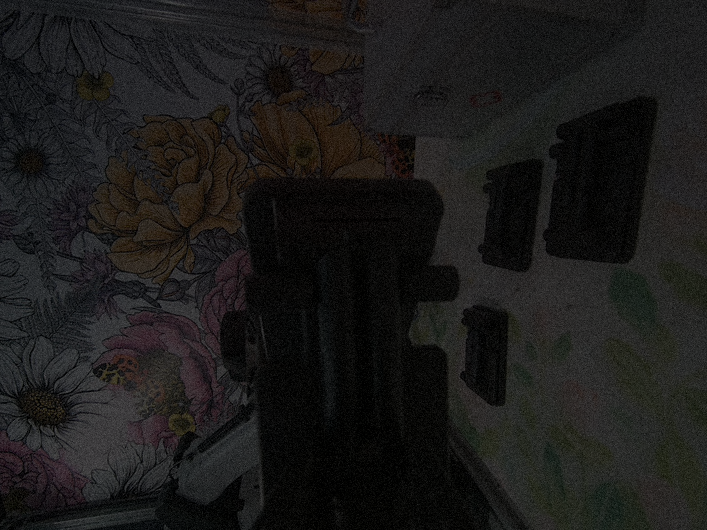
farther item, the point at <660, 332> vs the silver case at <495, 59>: the silver case at <495, 59>
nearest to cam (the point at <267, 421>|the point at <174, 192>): the point at <267, 421>
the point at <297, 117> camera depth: 0.68 m
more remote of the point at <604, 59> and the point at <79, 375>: the point at <79, 375>
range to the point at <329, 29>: 0.65 m
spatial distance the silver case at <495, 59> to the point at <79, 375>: 0.94 m
